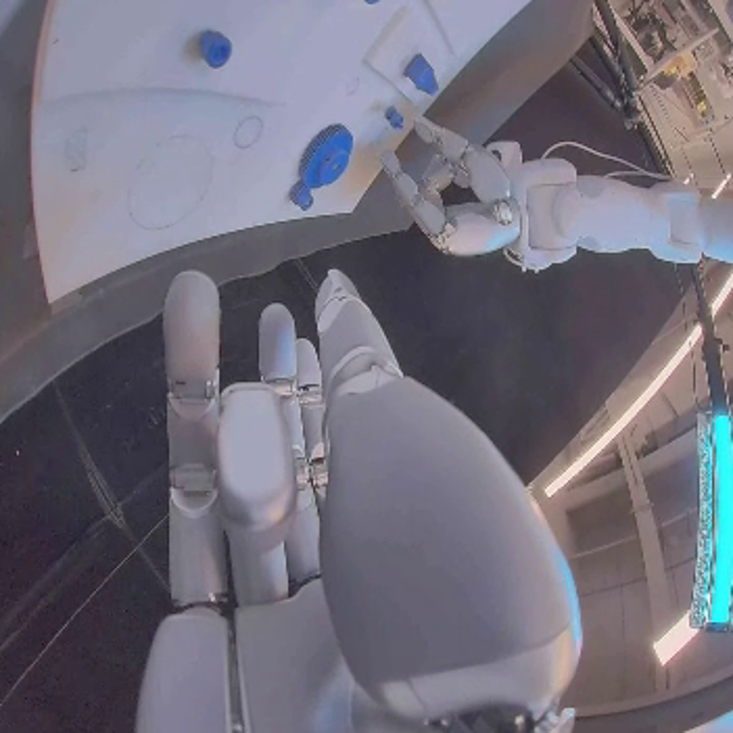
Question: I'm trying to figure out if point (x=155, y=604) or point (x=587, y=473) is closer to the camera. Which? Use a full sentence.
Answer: Between point (x=155, y=604) and point (x=587, y=473), the one closer to the camera is point (x=155, y=604).

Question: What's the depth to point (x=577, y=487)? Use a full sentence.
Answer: Point (x=577, y=487) is at a depth of 246.1 cm.

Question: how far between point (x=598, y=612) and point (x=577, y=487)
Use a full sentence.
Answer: Going straight from point (x=598, y=612) to point (x=577, y=487) covers 121.2 cm.

